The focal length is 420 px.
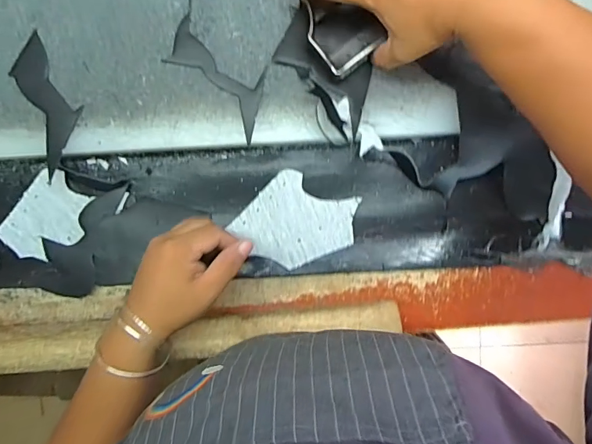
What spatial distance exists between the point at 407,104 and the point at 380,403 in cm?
30.2

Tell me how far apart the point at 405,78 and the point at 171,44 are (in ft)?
0.80

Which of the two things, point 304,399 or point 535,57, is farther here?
point 535,57

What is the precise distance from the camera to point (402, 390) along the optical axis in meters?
0.25

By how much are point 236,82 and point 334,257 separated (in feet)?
0.70

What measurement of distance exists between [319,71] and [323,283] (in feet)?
0.74

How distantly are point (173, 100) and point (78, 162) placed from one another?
0.439 feet

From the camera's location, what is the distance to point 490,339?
4.772 feet

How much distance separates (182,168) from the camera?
1.565ft

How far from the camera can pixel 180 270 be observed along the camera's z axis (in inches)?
13.77

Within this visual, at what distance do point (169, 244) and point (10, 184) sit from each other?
253mm

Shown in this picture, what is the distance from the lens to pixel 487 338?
1.46 m

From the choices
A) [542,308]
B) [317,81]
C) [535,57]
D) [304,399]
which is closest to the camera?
[304,399]

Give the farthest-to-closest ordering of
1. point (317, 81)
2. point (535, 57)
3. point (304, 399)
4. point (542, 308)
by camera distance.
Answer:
point (542, 308)
point (317, 81)
point (535, 57)
point (304, 399)

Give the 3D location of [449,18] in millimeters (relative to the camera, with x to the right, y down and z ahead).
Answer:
(117, -153, 316)

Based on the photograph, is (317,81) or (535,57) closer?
(535,57)

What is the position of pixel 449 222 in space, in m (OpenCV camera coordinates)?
(0.170, 0.001, 0.463)

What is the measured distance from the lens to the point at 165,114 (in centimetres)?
43.6

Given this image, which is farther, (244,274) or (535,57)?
(244,274)

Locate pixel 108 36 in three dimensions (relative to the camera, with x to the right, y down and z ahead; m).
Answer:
(-0.192, -0.189, 0.430)

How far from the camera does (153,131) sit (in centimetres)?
43.7

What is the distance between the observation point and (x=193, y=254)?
1.174ft

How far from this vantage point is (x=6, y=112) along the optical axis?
17.35 inches
